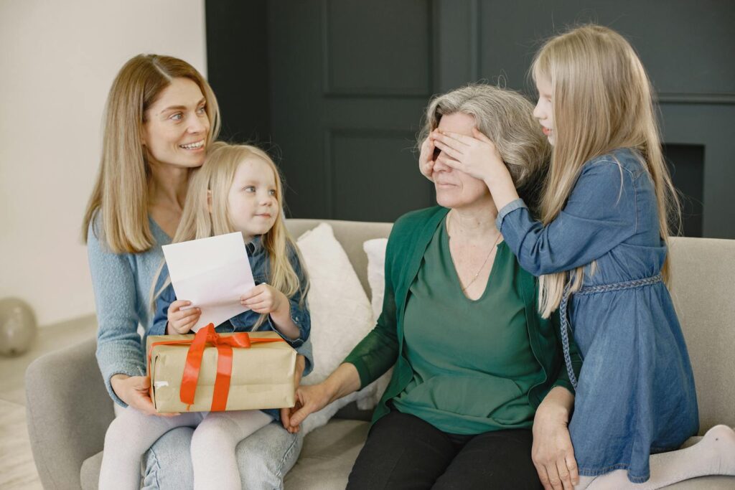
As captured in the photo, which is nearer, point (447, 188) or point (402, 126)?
point (447, 188)

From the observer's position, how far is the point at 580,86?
1484 mm

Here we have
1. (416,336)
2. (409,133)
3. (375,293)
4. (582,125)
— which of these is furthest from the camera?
(409,133)

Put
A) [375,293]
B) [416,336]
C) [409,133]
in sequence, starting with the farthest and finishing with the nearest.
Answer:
[409,133], [375,293], [416,336]

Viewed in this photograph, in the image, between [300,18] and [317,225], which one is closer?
[317,225]

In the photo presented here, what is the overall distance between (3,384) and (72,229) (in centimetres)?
91

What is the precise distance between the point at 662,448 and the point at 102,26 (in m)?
3.51

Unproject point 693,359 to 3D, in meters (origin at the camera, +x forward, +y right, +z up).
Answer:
(1.88, 0.75, -0.26)

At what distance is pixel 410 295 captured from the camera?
72.0 inches

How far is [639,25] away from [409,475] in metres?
2.58

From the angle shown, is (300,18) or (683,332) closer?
(683,332)

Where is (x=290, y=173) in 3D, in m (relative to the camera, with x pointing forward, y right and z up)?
(4.82, -0.46, 0.42)

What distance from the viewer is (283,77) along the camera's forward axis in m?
4.72

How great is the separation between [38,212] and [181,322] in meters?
2.66

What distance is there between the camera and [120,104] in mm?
1908

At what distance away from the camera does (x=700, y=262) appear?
1896 mm

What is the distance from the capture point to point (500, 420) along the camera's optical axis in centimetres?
168

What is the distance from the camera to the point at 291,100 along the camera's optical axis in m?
4.72

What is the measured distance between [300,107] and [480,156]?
3215mm

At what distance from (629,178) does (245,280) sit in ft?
2.57

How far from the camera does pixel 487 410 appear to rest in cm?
168

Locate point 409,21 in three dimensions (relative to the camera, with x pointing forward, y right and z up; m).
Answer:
(4.35, 0.22, 1.19)

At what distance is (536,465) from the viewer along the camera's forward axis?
5.18 feet
